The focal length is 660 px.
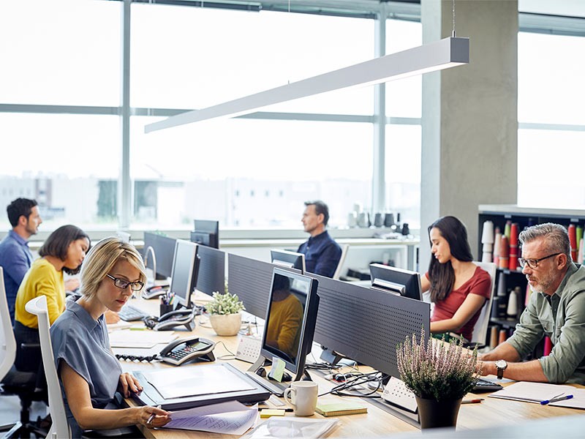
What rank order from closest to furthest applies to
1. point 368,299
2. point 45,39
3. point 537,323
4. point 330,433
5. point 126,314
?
point 330,433 → point 368,299 → point 537,323 → point 126,314 → point 45,39

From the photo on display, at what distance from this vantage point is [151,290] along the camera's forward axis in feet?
15.3

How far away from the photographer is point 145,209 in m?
6.82

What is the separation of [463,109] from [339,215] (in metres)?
2.59

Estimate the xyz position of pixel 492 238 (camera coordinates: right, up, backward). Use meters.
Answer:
(1.46, -0.14, -4.85)

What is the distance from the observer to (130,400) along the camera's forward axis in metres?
2.23

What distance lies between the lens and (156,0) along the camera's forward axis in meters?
6.68

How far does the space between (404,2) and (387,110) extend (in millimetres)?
1210

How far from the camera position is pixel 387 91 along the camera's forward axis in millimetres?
7465

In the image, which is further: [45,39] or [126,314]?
[45,39]

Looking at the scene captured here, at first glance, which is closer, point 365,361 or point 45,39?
point 365,361

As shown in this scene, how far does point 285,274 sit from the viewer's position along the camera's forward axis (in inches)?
95.1

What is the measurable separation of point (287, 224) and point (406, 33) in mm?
2569

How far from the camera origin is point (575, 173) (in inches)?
309

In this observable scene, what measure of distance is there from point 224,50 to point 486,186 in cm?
324

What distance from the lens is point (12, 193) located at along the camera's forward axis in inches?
253

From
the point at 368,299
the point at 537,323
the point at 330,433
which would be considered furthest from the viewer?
the point at 537,323

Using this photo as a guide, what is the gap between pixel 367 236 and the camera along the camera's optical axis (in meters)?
7.26

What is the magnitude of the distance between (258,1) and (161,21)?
3.43 ft

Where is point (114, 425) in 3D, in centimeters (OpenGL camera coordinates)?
(-52, -60, -194)

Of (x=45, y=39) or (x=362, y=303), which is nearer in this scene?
(x=362, y=303)

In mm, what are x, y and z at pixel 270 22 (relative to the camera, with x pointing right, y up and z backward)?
(-231, 2107, -7090)

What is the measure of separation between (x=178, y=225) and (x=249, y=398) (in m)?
4.91
